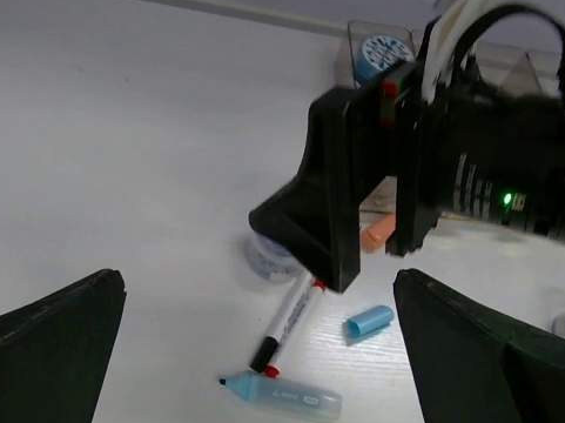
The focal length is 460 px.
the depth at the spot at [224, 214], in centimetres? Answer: Around 45.1 cm.
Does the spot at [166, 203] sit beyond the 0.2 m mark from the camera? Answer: yes
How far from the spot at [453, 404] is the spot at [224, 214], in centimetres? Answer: 36.4 cm or so.
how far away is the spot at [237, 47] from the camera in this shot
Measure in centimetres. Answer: About 57.2 cm.
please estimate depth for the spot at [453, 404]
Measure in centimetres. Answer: 10.2 cm.
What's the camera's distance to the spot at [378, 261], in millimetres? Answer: Its depth is about 458 mm.
